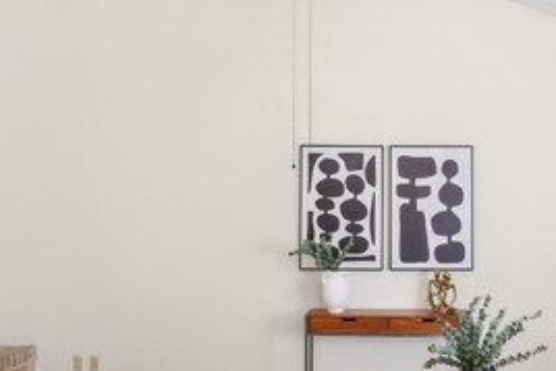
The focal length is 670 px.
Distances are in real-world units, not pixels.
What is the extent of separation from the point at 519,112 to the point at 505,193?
1.93ft

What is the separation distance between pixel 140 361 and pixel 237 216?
126cm

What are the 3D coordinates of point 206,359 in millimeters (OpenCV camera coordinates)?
(-495, 1256, 4840)

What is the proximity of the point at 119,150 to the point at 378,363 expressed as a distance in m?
2.40

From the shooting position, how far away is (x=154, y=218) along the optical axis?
16.3ft

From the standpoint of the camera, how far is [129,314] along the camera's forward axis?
495 centimetres

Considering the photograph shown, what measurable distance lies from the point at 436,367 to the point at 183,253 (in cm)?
198

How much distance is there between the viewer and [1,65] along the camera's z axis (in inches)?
205

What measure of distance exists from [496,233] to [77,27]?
3.31 meters

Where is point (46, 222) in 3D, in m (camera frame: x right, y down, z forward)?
(-1.60, 0.28, 5.08)

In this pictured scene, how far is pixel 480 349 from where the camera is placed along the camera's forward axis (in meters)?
2.61

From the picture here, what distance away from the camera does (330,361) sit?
4.73m

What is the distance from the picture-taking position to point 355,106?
479cm

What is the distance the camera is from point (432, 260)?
4590 millimetres

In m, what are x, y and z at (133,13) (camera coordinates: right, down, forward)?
(-0.98, -1.20, 5.09)

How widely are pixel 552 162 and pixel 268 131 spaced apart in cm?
204

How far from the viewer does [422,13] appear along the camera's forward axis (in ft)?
15.6

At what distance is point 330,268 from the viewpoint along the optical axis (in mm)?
4494
